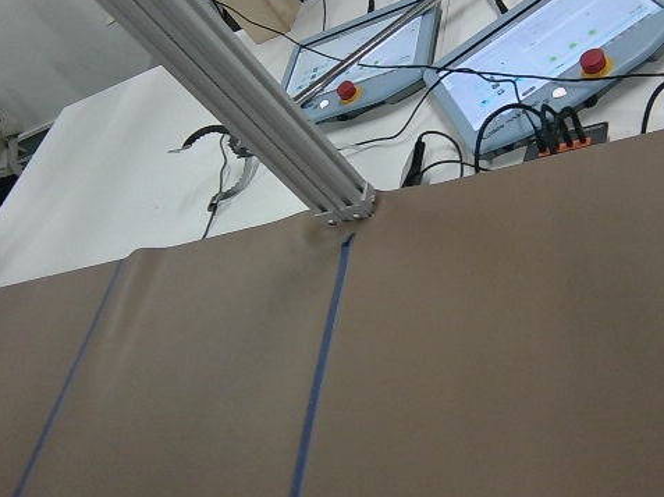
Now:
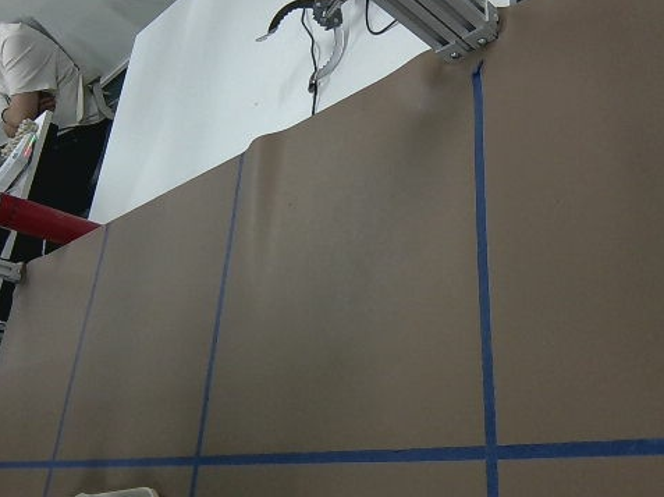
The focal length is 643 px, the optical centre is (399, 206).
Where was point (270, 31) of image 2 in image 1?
[184, 146]
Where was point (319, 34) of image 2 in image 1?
[232, 159]
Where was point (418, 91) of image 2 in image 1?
[294, 245]
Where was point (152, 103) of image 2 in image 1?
[57, 180]
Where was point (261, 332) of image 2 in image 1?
[85, 450]
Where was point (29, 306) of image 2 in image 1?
out of view
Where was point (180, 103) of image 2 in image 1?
[84, 187]
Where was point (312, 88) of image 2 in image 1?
[211, 208]
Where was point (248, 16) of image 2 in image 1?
[173, 122]
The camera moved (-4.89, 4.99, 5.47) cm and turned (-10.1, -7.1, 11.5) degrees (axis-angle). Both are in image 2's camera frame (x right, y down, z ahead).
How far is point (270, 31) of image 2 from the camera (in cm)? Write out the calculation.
Match in image 1: (184, 146)
Lens distortion: small
With the camera's turn undone = (184, 146) rotated by (10.1, 7.1, -11.5) degrees = (246, 70)
Disparity in y = 70 - 31 = 39 px
Pixels from centre = 70 - 206 = -136 px
Depth = (focal length * move down - pixels from centre * move ahead) / disparity = (643 * 4.99 - (-136) * 5.47) / 39 = (3208.57 - (-743.92)) / 39 = 3952.49 / 39 = 101.3 cm
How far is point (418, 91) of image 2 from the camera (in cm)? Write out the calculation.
Match in image 1: (294, 245)
Lens distortion: small
With the camera's turn undone = (294, 245) rotated by (10.1, 7.1, -11.5) degrees = (373, 144)
Disparity in y = 144 - 91 = 53 px
Pixels from centre = 144 - 206 = -62 px
Depth = (focal length * move down - pixels from centre * move ahead) / disparity = (643 * 4.99 - (-62) * 5.47) / 53 = (3208.57 - (-339.14)) / 53 = 3547.71 / 53 = 66.9 cm
